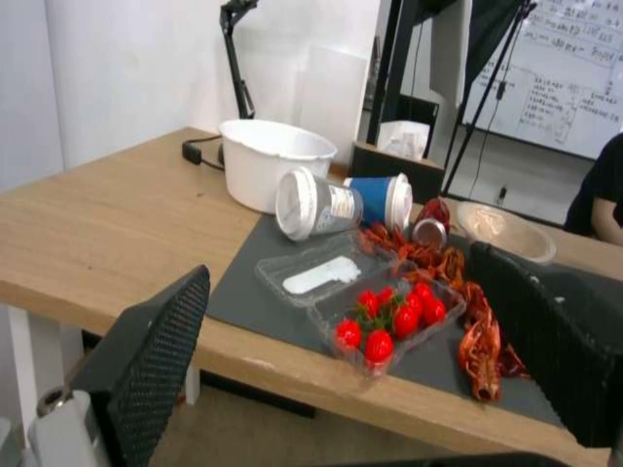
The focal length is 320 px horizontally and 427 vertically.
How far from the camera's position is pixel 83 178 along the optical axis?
1.692 ft

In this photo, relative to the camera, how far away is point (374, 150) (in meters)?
0.748

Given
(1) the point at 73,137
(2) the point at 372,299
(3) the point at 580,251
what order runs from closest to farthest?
1. (2) the point at 372,299
2. (3) the point at 580,251
3. (1) the point at 73,137

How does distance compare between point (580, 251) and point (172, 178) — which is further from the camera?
point (580, 251)

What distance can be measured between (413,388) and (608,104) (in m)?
3.119

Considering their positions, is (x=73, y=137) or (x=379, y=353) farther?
(x=73, y=137)

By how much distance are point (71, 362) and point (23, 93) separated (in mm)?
710

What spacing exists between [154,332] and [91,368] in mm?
15

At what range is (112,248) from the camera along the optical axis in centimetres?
38.5

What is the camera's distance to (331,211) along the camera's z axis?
49.0 centimetres

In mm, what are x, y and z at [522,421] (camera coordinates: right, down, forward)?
(197, 129, 300)

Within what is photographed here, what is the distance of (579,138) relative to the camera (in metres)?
2.484

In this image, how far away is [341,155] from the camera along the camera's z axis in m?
0.841

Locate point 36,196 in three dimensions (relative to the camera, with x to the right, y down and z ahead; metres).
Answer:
(-0.397, -0.048, 0.439)

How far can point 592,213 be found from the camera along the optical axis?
169.2cm

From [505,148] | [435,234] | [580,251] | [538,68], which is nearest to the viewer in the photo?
[435,234]

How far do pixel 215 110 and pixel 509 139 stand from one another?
2489 millimetres

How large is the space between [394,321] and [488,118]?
2.605 m

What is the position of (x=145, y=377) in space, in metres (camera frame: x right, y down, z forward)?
(-0.042, 0.026, 0.078)

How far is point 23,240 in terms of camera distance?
35.7 centimetres

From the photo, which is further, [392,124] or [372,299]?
[392,124]

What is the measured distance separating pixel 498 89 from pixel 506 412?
8.591 ft

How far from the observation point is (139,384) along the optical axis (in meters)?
0.076
